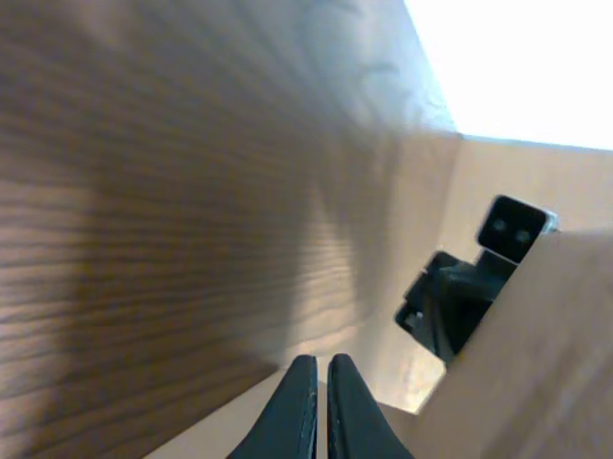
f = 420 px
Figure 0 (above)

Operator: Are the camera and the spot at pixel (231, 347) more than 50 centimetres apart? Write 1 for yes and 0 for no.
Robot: 0
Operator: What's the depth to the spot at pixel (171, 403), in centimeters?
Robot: 20.0
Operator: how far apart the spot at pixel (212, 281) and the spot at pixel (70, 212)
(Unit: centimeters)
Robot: 8.8
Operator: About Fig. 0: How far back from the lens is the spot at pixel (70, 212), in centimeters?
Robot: 13.5
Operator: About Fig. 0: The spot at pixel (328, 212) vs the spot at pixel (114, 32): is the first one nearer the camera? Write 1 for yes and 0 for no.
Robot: 0
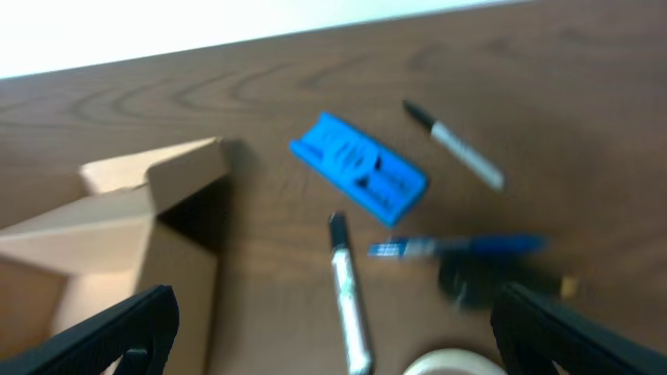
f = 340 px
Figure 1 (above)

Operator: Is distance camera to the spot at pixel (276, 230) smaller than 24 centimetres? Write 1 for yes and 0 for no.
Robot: 0
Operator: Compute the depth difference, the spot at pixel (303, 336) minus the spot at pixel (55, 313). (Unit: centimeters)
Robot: -6.8
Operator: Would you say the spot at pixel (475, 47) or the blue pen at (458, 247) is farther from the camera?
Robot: spot at pixel (475, 47)
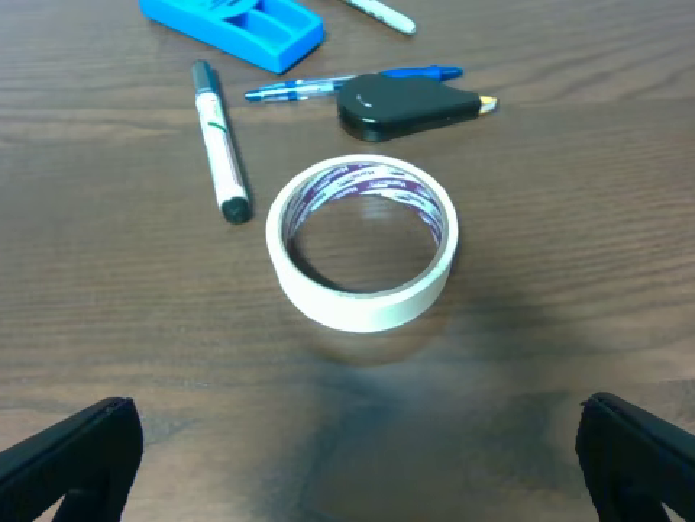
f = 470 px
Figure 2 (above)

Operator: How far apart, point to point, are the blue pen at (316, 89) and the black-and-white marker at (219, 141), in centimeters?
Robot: 7.8
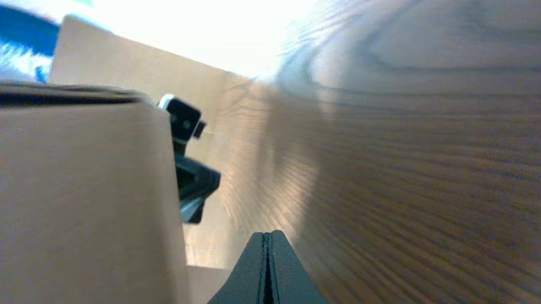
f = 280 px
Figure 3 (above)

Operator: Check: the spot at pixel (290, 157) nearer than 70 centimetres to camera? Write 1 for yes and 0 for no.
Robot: 1
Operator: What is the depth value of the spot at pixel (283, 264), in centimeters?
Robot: 6.7
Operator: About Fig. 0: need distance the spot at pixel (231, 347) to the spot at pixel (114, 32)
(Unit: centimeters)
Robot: 17.0
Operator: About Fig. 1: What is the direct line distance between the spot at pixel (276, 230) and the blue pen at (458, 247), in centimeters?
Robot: 17.0
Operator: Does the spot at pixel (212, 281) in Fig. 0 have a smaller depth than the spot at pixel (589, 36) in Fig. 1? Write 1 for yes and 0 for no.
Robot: 1
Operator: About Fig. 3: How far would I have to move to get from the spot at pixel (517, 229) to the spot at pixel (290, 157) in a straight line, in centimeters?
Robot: 22.9
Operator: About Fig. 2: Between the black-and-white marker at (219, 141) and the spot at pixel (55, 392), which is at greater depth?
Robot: black-and-white marker at (219, 141)
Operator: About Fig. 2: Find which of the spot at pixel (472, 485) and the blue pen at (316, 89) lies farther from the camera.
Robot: blue pen at (316, 89)
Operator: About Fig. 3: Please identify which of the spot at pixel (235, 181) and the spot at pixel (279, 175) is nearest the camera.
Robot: spot at pixel (279, 175)
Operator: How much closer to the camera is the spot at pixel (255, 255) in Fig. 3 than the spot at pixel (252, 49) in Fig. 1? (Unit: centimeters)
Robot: 41.5
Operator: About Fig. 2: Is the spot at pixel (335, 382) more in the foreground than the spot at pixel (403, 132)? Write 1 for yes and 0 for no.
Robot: 1
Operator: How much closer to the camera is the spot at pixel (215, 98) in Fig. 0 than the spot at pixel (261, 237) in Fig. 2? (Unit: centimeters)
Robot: 6.1
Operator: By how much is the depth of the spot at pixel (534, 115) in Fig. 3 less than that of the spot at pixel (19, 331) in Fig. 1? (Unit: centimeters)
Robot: 20.5
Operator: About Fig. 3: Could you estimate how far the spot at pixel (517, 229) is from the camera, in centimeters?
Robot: 11.1
